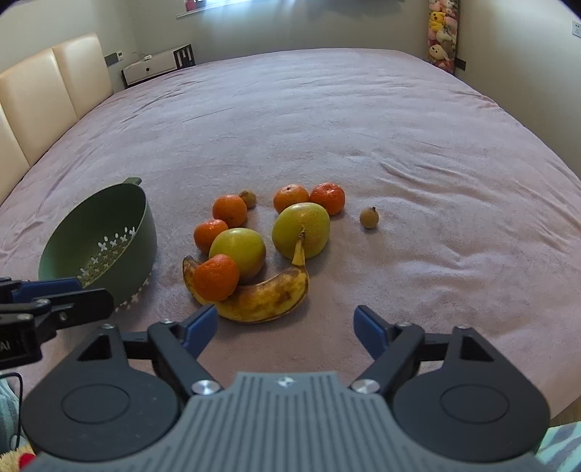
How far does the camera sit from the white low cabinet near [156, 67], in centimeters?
156.6 centimeters.
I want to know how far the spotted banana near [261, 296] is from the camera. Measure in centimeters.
25.9 centimeters.
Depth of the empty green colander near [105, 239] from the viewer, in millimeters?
382 millimeters.
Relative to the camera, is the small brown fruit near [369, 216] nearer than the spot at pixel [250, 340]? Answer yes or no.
No.
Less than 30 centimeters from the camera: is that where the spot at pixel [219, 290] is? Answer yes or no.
Yes.
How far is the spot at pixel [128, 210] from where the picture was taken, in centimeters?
36.7 centimeters.
